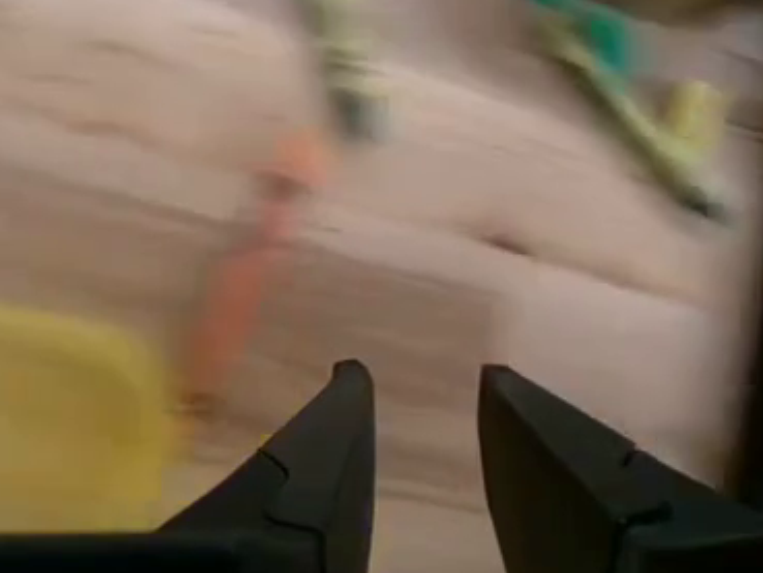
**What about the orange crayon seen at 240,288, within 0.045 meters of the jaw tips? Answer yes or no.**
No.

